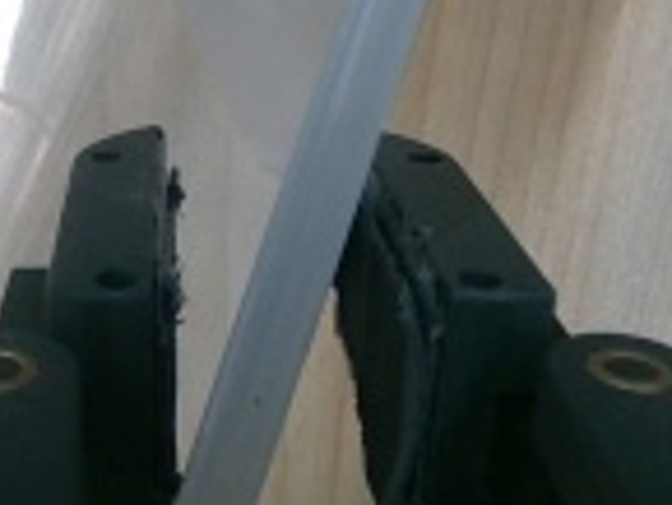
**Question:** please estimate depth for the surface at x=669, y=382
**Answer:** 7.8 cm

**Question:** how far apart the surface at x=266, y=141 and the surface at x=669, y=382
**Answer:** 10.1 cm

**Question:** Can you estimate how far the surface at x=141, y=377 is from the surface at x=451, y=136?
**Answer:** 9.8 cm

